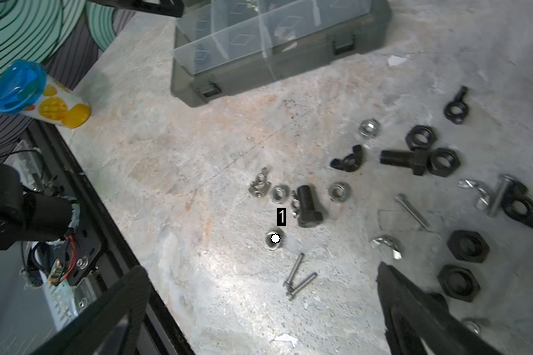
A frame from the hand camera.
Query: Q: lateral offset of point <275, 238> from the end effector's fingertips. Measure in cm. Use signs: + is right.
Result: 2.0
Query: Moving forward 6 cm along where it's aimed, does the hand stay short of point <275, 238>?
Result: yes
